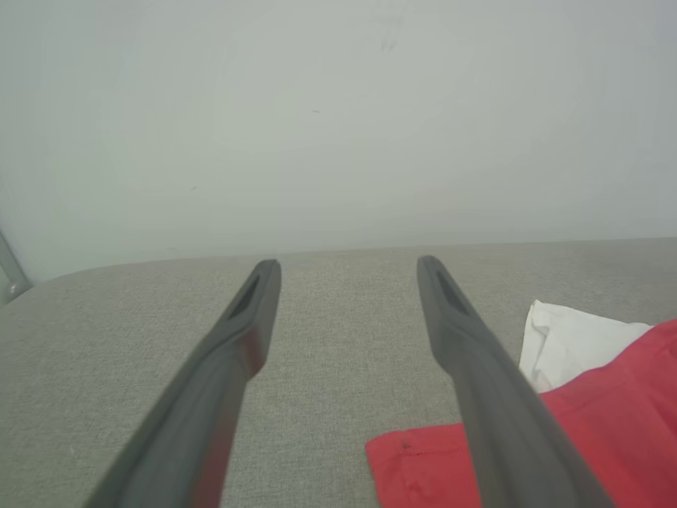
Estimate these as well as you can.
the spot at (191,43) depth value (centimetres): 47.6
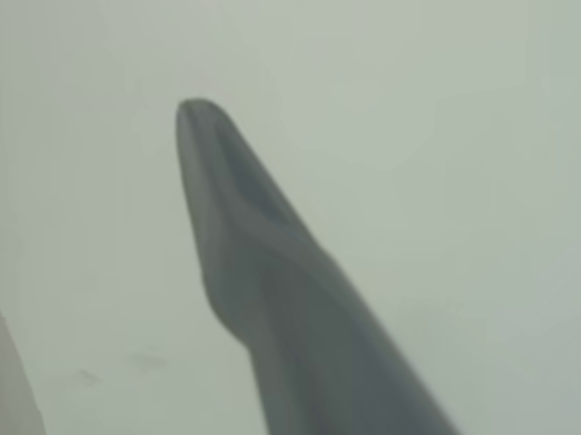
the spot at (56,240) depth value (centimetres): 80.8
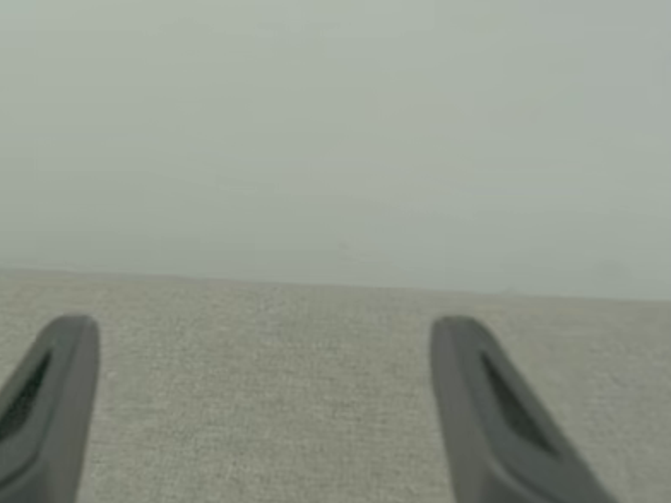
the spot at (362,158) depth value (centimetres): 61.5
